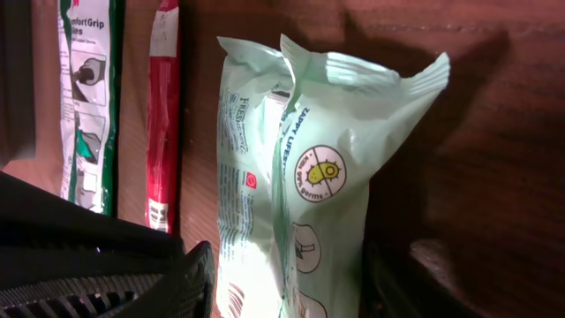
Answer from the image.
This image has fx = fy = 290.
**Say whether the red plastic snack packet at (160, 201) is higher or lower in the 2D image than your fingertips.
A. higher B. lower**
A

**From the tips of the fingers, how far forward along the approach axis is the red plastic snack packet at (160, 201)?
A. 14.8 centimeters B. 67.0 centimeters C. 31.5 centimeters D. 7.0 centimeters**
D

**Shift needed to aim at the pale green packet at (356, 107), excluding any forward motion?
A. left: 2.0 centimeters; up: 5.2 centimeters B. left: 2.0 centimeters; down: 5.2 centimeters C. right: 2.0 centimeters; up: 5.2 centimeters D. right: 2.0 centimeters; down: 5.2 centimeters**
C

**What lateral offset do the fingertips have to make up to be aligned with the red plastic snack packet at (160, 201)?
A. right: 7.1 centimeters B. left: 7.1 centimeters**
B

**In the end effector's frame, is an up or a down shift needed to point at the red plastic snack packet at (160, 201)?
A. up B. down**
B

